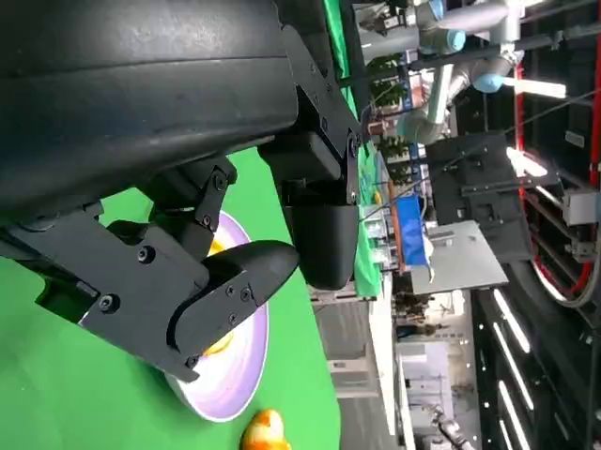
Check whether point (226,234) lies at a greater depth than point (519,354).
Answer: no
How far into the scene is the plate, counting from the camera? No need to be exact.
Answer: 0.4 metres
